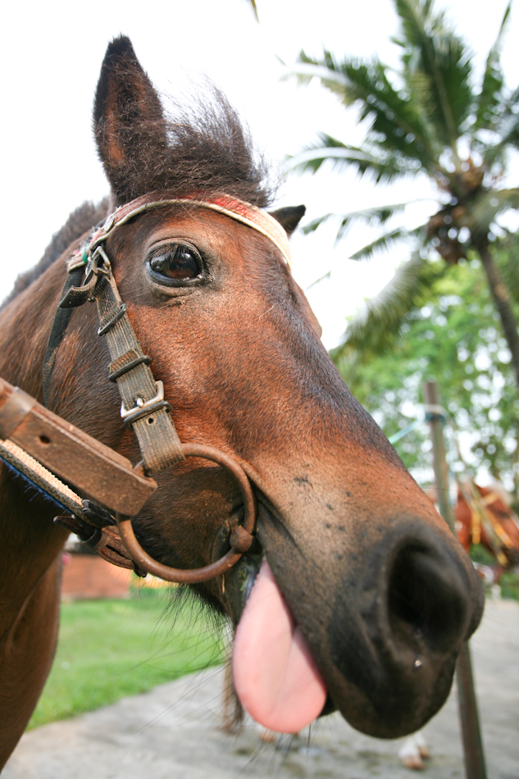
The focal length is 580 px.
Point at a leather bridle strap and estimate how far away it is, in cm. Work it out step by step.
Location: (134, 375)
Edges: (93, 254), (166, 467)
Span in the image = √((166 - 93)² + (467 - 254)²) = 225 px
True span ≈ 20.0 cm
Distance from the camera = focal length · true span / span in the image = 580 · 20.0 / 225 = 51.6 cm
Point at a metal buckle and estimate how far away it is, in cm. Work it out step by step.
Location: (145, 406)
Edges: (121, 418), (163, 396)
Span in the image = √((163 - 121)² + (418 - 396)²) = 47 px
True span ≈ 4.1 cm
Distance from the camera = focal length · true span / span in the image = 580 · 4.1 / 47 = 50.6 cm
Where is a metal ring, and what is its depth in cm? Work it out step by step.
Location: (207, 568)
Edges: (153, 575), (242, 468)
Span in the image = √((242 - 153)² + (575 - 468)²) = 139 px
True span ≈ 11.0 cm
Distance from the camera = focal length · true span / span in the image = 580 · 11.0 / 139 = 45.9 cm
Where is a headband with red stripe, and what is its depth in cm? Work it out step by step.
Location: (213, 204)
Edges: (75, 252), (274, 219)
Span in the image = √((274 - 75)² + (252 - 219)²) = 202 px
True span ≈ 21.5 cm
Distance from the camera = focal length · true span / span in the image = 580 · 21.5 / 202 = 61.7 cm
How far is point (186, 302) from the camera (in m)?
0.55
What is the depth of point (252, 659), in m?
0.43
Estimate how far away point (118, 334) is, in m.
0.54
